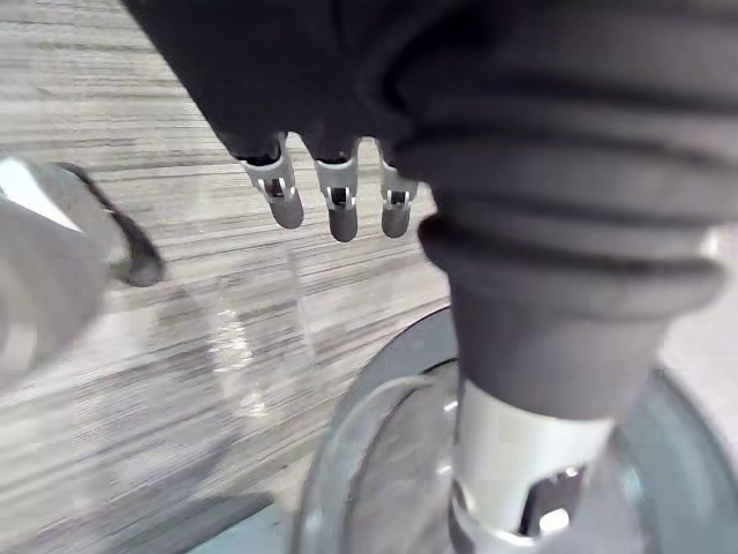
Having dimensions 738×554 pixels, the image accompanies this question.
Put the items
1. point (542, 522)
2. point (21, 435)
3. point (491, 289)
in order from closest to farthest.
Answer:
1. point (491, 289)
2. point (542, 522)
3. point (21, 435)

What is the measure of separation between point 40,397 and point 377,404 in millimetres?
506

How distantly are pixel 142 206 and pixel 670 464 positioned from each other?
66.1cm

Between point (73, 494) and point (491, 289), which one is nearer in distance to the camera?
point (491, 289)

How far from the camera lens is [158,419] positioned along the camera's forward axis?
1.791 ft

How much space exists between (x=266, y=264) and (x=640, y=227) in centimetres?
63.6

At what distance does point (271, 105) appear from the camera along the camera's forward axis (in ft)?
0.25

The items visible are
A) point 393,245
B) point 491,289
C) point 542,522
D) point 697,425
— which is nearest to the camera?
point 491,289

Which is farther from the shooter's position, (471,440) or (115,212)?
(115,212)

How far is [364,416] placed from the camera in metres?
0.26

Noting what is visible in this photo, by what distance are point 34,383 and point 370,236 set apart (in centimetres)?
59.2

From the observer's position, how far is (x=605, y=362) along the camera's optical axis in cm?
5.2

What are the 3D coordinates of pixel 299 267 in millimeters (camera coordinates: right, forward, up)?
(-151, 672, 41)

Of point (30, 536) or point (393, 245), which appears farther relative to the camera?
point (393, 245)

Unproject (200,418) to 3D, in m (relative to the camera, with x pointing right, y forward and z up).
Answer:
(-0.294, 0.580, -0.216)

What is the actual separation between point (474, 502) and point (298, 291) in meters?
0.62

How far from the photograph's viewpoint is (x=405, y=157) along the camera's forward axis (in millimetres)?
61

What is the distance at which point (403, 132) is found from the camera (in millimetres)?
62

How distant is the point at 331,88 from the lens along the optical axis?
0.07 meters

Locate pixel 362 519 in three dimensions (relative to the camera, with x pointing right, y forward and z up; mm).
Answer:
(-11, 261, -174)

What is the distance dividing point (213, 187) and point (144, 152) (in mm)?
103

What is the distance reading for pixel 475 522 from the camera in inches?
3.29

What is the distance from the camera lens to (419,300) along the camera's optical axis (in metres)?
0.85
